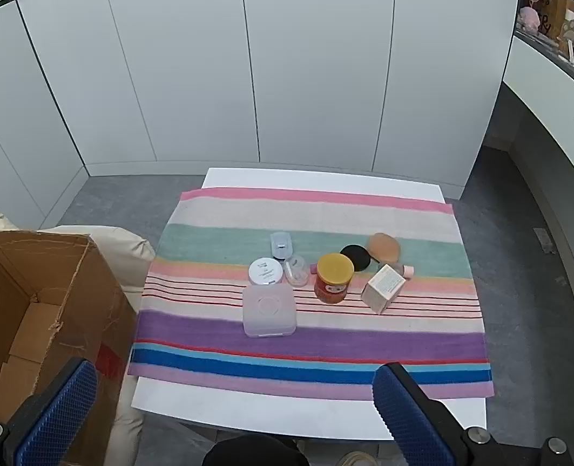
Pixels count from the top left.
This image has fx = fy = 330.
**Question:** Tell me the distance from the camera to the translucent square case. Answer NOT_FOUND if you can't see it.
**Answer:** I'd say 0.505 m.

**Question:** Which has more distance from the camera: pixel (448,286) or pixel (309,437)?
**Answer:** Pixel (448,286) is deeper.

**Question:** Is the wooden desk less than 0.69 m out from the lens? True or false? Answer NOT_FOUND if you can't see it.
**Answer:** NOT_FOUND

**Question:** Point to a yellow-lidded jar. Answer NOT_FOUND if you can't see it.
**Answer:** (334,279)

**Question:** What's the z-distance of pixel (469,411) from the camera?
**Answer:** I'd say 0.396 m.

